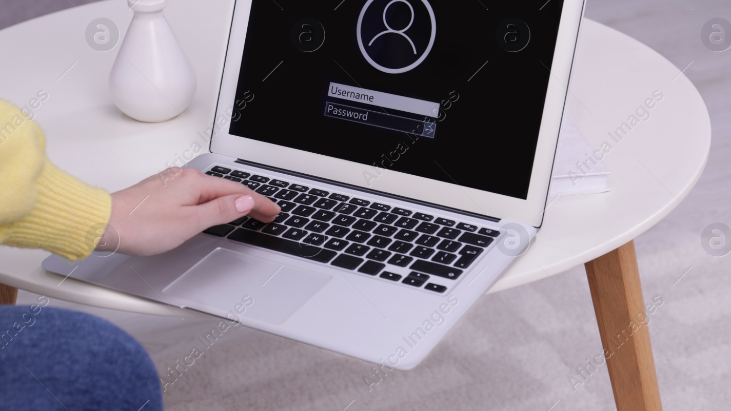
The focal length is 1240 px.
camera-to-laptop keyboard distance (centimeters)	99.9
the keyboard key at (282,245) camera range (centimeters)	98.4
dist the laptop screen at (399,61) to the screen bezel at (400,178) (centimeters)	10.2
